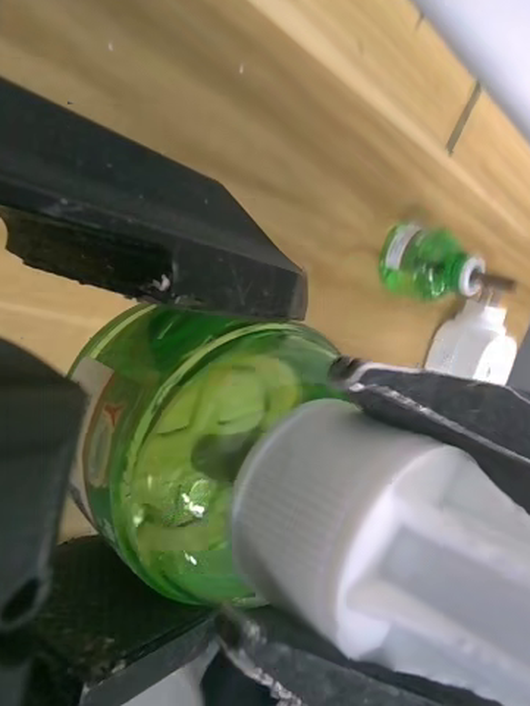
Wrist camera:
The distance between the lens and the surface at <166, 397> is 7 cm.
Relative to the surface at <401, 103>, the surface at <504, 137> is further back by 7 cm.
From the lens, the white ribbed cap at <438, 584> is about 5 cm away.
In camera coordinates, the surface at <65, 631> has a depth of 7 cm.
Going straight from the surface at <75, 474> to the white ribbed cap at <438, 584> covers 5 cm.
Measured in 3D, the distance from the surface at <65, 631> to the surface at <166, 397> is 3 cm.
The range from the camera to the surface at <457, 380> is 7 cm.
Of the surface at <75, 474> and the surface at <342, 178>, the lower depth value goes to the surface at <75, 474>.
